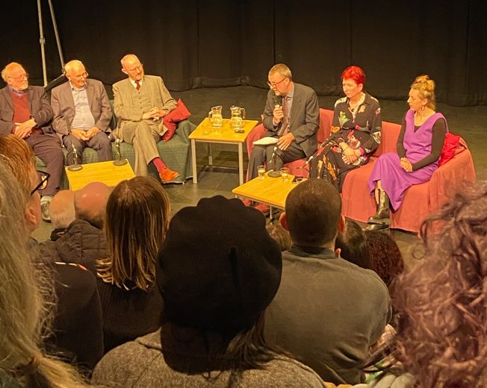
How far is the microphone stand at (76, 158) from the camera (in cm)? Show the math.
Endpoints: (73, 144), (70, 170)
Actual size ≈ 22.2 cm
Apparent size = √((73 − 70)² + (170 − 144)²) = 26 px
Focal length ≈ 730 px
Depth = focal length × actual size ÷ apparent size = 730 × 22.2 ÷ 26 = 623.3 cm
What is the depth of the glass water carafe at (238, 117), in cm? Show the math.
Endpoints: (237, 106), (237, 132)
Actual size ≈ 24.0 cm
Apparent size = 132 − 106 = 26 px
Depth = focal length × actual size ÷ apparent size = 730 × 24.0 ÷ 26 = 673.8 cm
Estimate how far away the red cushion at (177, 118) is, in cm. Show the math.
Endpoints: (187, 108), (162, 139)
Actual size ≈ 36.3 cm
Apparent size = √((187 − 162)² + (139 − 108)²) = 40 px
Depth = focal length × actual size ÷ apparent size = 730 × 36.3 ÷ 40 = 662.5 cm
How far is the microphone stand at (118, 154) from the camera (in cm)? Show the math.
Endpoints: (118, 139), (118, 166)
Actual size ≈ 23.0 cm
Apparent size = 166 − 139 = 27 px
Depth = focal length × actual size ÷ apparent size = 730 × 23.0 ÷ 27 = 621.9 cm
